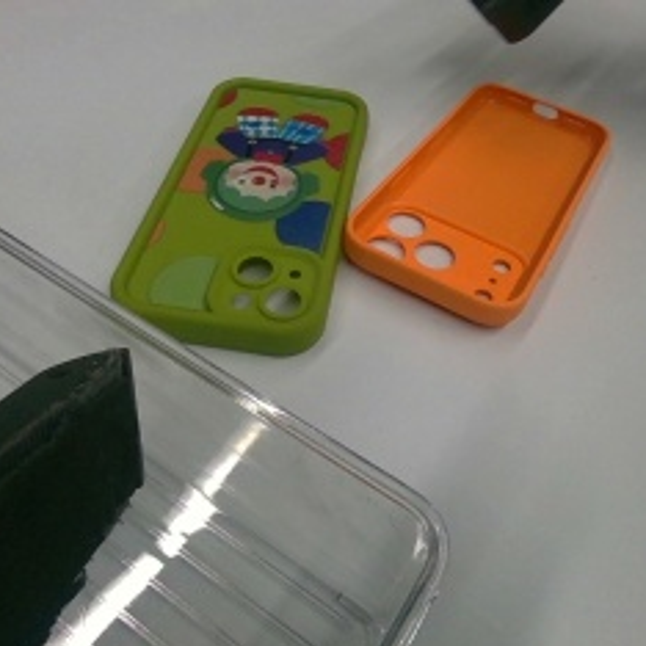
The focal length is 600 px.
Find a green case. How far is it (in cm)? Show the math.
Location: (244, 219)
Edges: (155, 193), (344, 233)
Size in the image = √((344 − 155)² + (233 − 193)²) = 193 px
Actual size ≈ 7.6 cm
Depth = focal length × actual size / size in the image = 600 × 7.6 / 193 = 23.6 cm
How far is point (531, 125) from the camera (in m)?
0.307
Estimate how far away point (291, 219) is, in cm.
23.6
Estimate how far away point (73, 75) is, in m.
0.302
